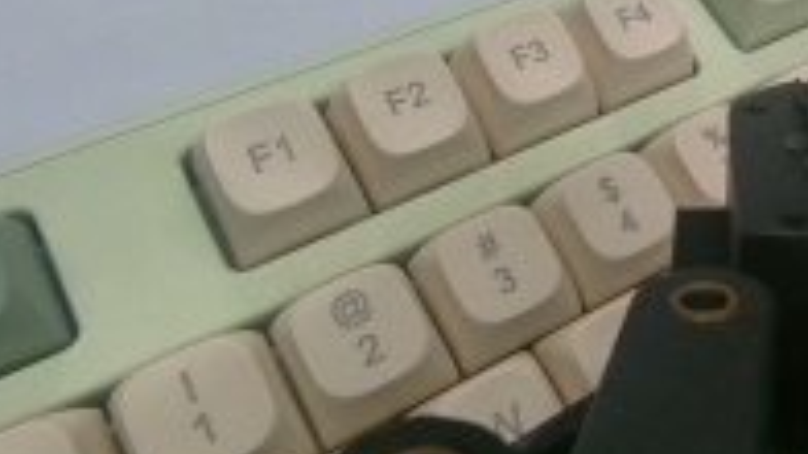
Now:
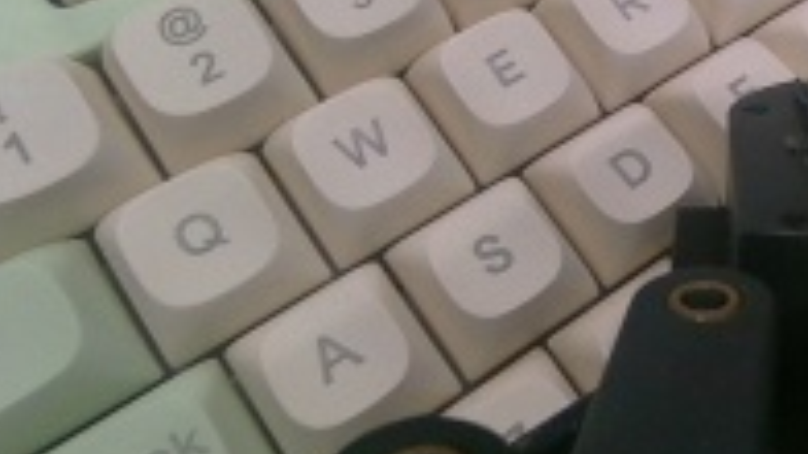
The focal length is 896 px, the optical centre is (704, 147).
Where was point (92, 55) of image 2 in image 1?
[263, 321]
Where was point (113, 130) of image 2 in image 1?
[283, 406]
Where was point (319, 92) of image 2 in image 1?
[459, 365]
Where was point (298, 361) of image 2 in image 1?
out of view
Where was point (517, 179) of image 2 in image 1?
out of view
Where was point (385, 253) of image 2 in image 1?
out of view
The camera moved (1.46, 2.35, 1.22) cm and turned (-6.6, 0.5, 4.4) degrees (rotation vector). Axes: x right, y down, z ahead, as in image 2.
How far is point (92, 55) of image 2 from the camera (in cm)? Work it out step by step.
In image 1: (263, 321)
Lens distortion: small
Without the rotation = (263, 321) rotated by (6.6, -0.5, -4.4) degrees = (272, 249)
Disparity in y = 249 - 55 = 194 px
Pixels from centre = 249 - 147 = 102 px
Depth = (focal length * move down - pixels from centre * move ahead) / disparity = (896 * 2.35 - 102 * 1.22) / 194 = (2105.6 - 124.44) / 194 = 1981.16 / 194 = 10.2 cm
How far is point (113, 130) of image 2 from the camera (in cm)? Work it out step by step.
In image 1: (283, 406)
Lens distortion: small
Without the rotation = (283, 406) rotated by (6.6, -0.5, -4.4) degrees = (302, 329)
Disparity in y = 329 - 130 = 199 px
Pixels from centre = 329 - 147 = 182 px
Depth = (focal length * move down - pixels from centre * move ahead) / disparity = (896 * 2.35 - 182 * 1.22) / 199 = (2105.6 - 222.04) / 199 = 1883.56 / 199 = 9.5 cm
